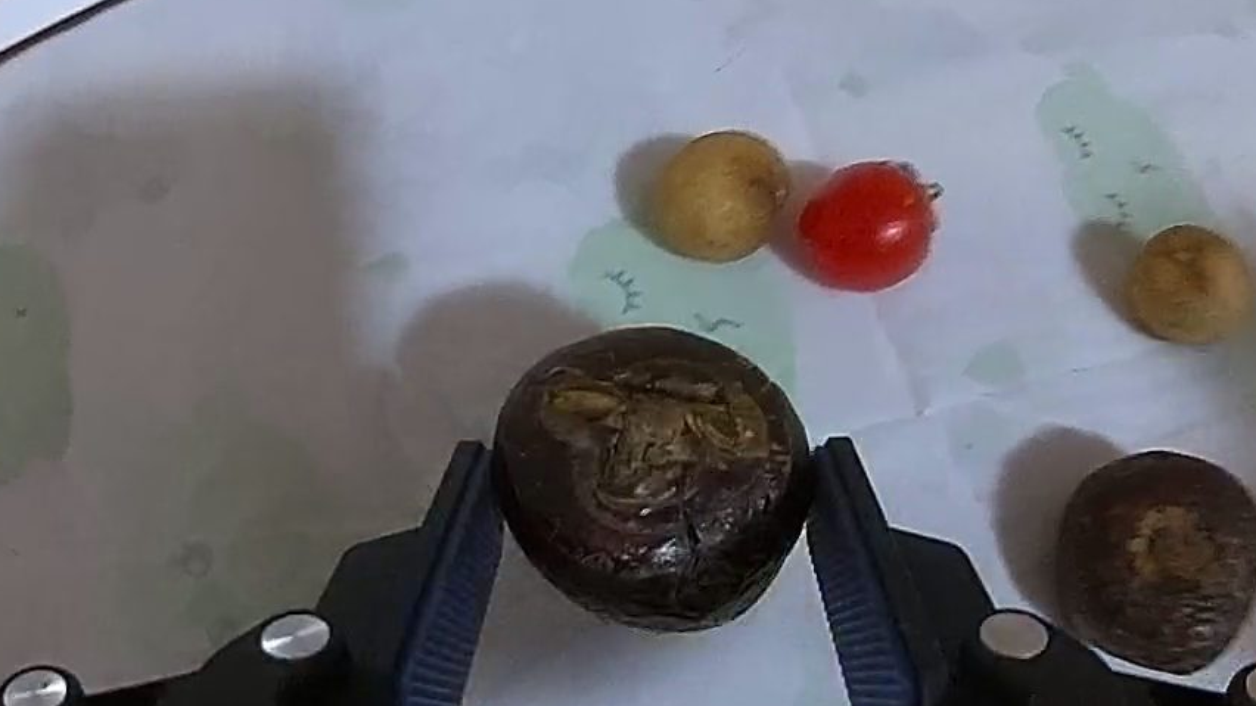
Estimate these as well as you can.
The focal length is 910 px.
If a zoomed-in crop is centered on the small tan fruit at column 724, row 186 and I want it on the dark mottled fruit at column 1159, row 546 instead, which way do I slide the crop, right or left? right
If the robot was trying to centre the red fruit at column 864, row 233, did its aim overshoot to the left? yes
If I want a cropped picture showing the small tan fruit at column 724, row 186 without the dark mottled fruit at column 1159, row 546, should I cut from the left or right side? right
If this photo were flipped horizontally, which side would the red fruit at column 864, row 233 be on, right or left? left
